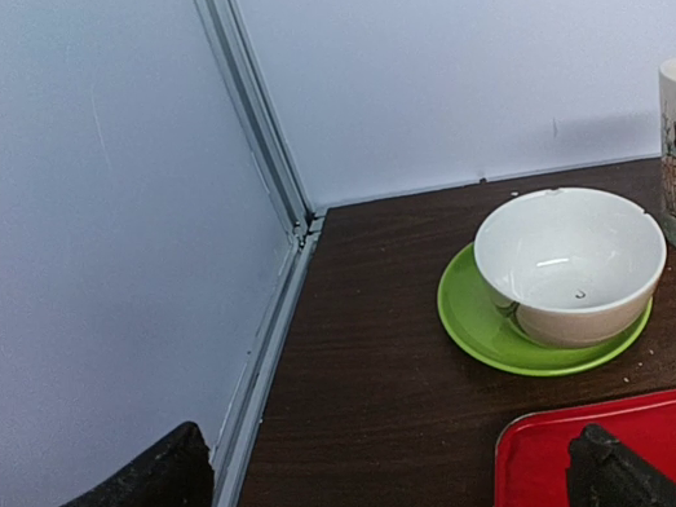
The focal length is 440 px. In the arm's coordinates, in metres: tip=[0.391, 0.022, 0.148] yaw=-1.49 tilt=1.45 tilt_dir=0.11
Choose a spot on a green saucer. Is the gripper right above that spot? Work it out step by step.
Green saucer: at (475, 325)
Where the gripper would land: below the picture
Gap right in the picture ≈ 0.031 m
Gap up in the picture ≈ 0.156 m
Picture right, in the arm's axes = (cos(yaw), sin(yaw)) = (cos(-1.49), sin(-1.49)) = (0.081, -0.997)
Picture up, in the arm's axes = (-sin(yaw), cos(yaw)) = (0.997, 0.081)
Move = gap right × picture right + gap up × picture up = 0.031 × (0.081, -0.997) + 0.156 × (0.997, 0.081) = (0.158, -0.018) m
Target = tip + move = (0.391, 0.022) + (0.158, -0.018) = (0.549, 0.004) m
Length of the move = √(0.158² + (-0.018)²) = 0.159 m
Lined up (within 0.02 m)? 0.159 ≥ 0.02, so no
